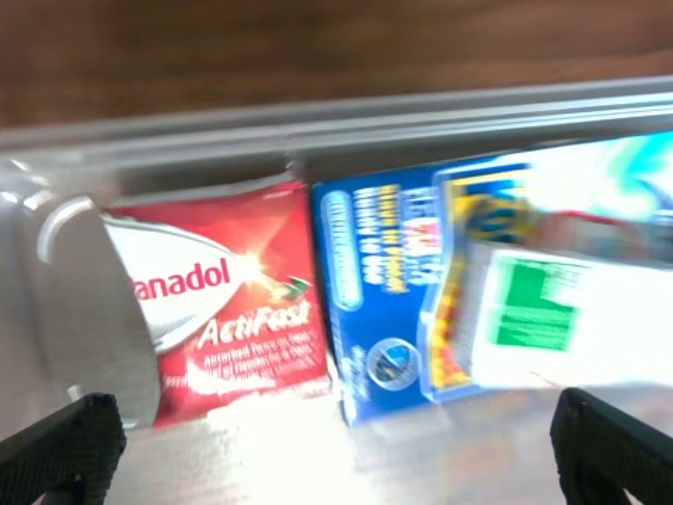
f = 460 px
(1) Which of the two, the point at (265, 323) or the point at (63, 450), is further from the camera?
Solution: The point at (265, 323)
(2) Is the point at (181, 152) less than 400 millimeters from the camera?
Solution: Yes
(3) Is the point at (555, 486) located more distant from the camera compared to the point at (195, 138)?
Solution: Yes
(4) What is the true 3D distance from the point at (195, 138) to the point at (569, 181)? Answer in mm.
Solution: 153 millimeters
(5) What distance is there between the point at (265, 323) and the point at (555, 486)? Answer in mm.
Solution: 205 millimeters
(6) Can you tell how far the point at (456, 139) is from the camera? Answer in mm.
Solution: 208 millimeters
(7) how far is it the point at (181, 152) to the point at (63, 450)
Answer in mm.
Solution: 133 millimeters
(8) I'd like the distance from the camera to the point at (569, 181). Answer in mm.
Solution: 186 millimeters
